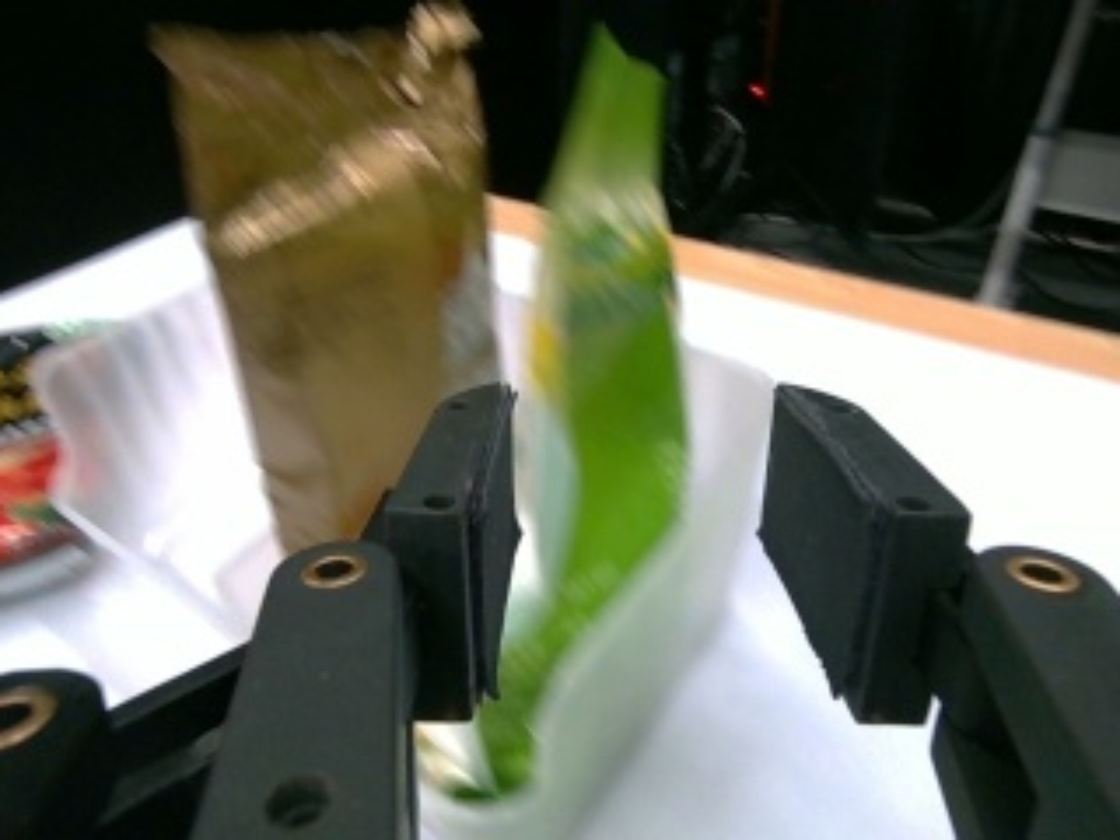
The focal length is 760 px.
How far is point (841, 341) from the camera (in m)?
0.41
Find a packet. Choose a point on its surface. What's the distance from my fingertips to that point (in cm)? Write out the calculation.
Where the fingertips would meet: pixel (636, 464), depth ≈ 11.2 cm
Packet: pixel (327, 117), depth ≈ 17.5 cm
Forward = object depth − fingertip depth = 17.5 − 11.2 = 6.3 cm
Right of the fingertips ≈ -6.6 cm
Down from the fingertips ≈ -7.6 cm
Total distance = √(forward² + right² + down²) = √(6.3² + (-6.6)² + (-7.6)²) = 11.9 cm
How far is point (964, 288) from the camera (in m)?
1.74
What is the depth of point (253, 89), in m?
0.17
